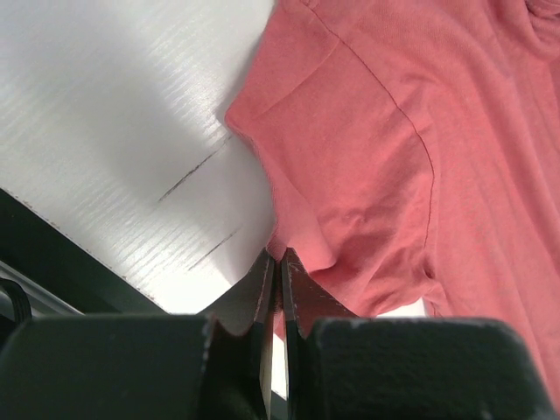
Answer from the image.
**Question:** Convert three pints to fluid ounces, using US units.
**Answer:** 48 fluid ounces

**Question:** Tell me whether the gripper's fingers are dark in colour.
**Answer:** Yes, the gripper's fingers are dark.

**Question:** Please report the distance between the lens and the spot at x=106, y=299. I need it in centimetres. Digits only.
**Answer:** 19

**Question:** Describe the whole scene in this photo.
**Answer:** A reddish-pink garment with visible seams lies on a white surface that has a few dark marks on it. Two dark gripper fingers reach in from the bottom edge and meet at the fabric. A dark strip crosses the lower left corner.

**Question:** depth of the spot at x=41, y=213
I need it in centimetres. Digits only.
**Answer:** 16

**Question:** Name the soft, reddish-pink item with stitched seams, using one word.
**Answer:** Shirt

